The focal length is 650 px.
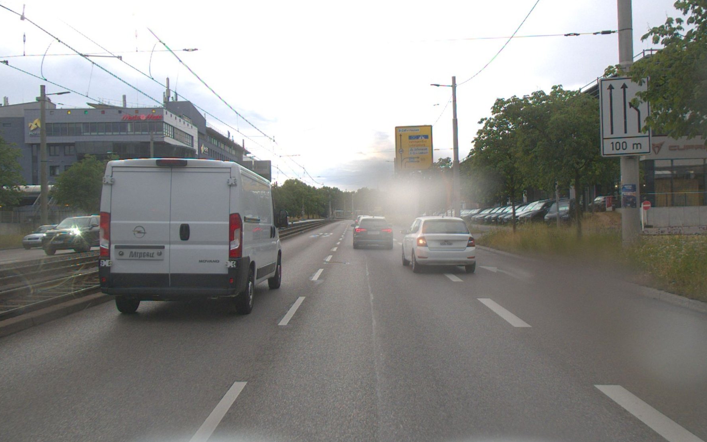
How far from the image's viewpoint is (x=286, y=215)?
12519 millimetres

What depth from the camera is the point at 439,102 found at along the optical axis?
183 feet

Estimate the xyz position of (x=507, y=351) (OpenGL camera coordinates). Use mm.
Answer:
(1743, -1401, -7304)

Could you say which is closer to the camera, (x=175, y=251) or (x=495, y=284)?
(x=175, y=251)

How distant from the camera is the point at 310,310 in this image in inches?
403

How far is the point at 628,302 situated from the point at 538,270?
20.5ft

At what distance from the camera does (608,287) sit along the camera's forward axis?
13.5m

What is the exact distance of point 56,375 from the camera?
6.12 m

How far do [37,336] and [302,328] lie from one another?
3289mm

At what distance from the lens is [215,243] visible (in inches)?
332

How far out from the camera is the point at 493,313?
10.0 meters

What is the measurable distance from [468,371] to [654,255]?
9.41 metres

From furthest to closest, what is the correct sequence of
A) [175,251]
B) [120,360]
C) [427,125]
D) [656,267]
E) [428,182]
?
[427,125], [428,182], [656,267], [175,251], [120,360]

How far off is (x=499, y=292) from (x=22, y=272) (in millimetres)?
14143

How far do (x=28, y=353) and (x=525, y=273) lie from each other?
12212 millimetres

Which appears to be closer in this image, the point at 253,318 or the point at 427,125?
the point at 253,318

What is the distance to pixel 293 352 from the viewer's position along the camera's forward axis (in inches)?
283

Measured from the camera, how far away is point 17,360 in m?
6.77

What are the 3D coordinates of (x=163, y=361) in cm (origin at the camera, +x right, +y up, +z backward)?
(-198, -139, -679)

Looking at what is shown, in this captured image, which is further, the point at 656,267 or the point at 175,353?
the point at 656,267

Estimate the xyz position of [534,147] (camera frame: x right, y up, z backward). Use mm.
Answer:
(5930, 2303, -21057)

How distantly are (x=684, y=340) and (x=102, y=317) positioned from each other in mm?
7883

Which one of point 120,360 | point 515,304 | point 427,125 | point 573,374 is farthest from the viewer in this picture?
point 427,125
